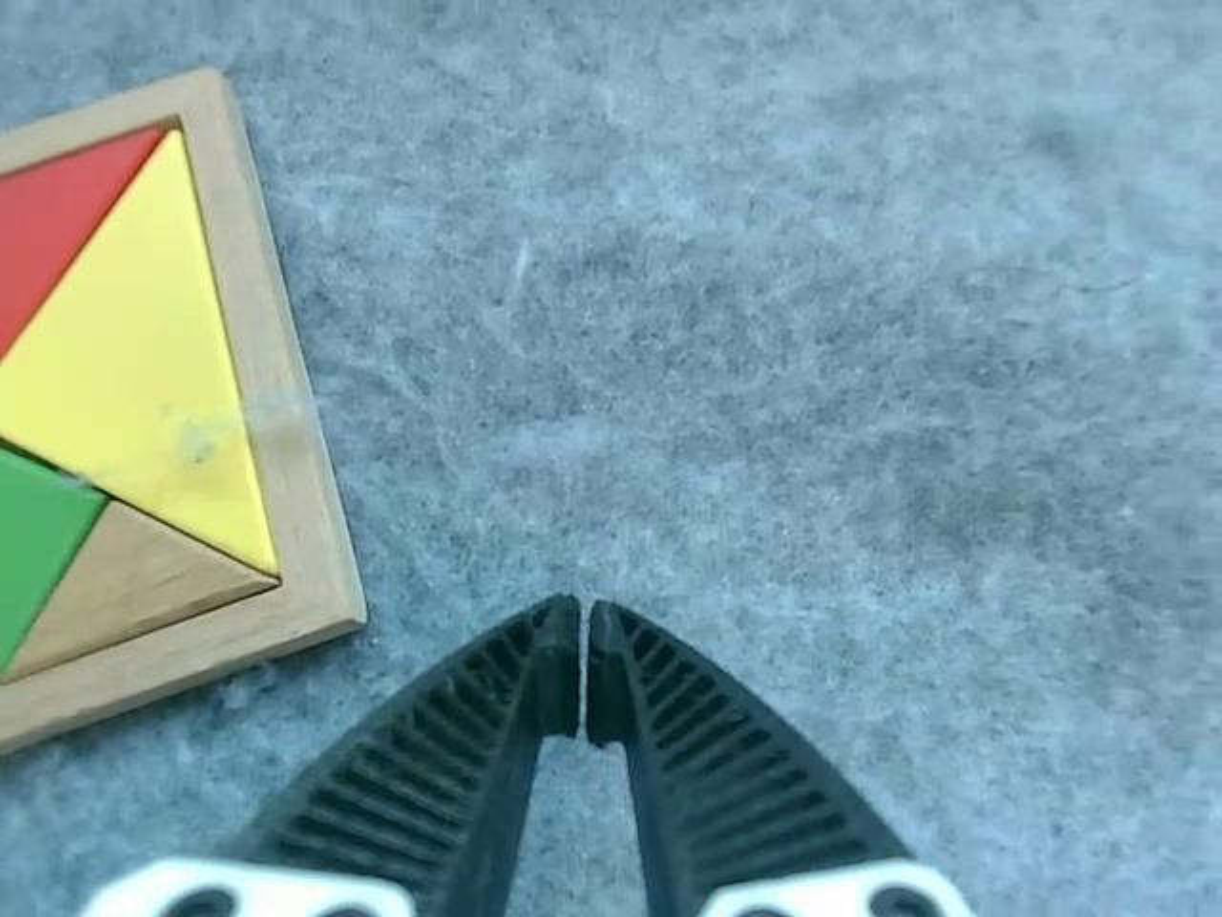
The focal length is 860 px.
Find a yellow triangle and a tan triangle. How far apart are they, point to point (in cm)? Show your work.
Yellow triangle: at (117, 381), depth ≈ 15.5 cm
Tan triangle: at (142, 577), depth ≈ 14.5 cm
Offset in the image plane ≈ 3.5 cm
Depth offset = 15.5 - 14.5 = 1.0 cm
Distance = √(offset in the image plane² + depth offset²) = √(3.5² + 1.0²) = 3.6 cm
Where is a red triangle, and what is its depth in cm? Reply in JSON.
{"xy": [52, 205], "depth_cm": 16.7}
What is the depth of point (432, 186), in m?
0.173
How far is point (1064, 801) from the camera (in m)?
0.135
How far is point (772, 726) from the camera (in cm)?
9.8
